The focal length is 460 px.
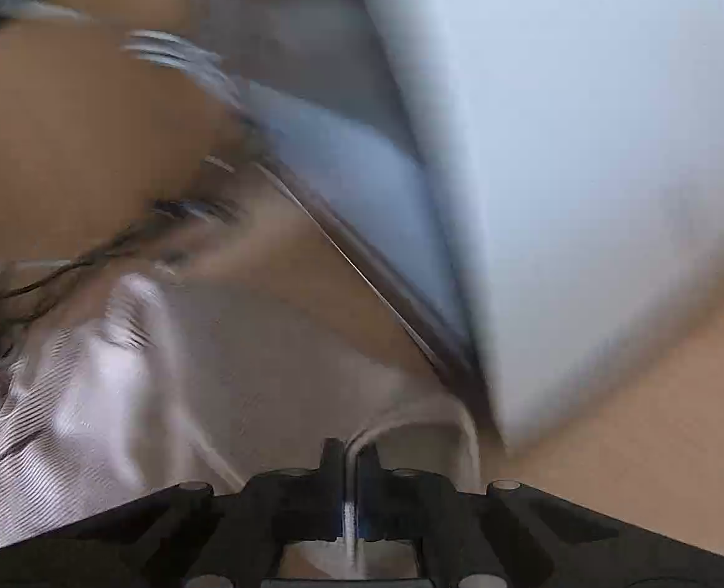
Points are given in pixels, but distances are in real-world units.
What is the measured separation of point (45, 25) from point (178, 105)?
17.3cm

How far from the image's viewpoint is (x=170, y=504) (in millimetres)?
76

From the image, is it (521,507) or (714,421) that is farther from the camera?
(714,421)

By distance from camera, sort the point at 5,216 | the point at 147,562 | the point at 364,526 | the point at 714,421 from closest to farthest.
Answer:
1. the point at 147,562
2. the point at 364,526
3. the point at 714,421
4. the point at 5,216

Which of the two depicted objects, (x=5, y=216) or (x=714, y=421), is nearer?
(x=714, y=421)

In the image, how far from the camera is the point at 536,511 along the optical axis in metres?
0.075

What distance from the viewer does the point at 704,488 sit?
5.78 inches

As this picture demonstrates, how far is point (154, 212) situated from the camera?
46.3 centimetres

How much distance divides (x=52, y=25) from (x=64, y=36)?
0.063 ft

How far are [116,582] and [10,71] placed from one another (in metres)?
0.488

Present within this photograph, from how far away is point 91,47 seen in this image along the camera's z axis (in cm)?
34.8

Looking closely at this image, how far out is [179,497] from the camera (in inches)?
3.10

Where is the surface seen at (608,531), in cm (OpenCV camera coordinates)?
(4.4, 4.0, 6.5)

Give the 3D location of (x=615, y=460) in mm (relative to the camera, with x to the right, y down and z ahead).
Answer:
(113, 71, 173)

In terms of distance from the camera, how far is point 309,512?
0.081m

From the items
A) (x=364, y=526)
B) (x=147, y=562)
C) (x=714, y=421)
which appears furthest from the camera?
(x=714, y=421)

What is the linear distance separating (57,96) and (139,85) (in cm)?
8.6

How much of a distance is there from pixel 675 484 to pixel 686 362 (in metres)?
0.066

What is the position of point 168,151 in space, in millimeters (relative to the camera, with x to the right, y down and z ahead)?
(-199, -153, 440)

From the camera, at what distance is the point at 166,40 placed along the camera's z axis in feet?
1.227

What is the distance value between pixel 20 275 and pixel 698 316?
60.0cm

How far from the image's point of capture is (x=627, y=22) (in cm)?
8.7

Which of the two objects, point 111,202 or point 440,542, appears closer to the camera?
point 440,542
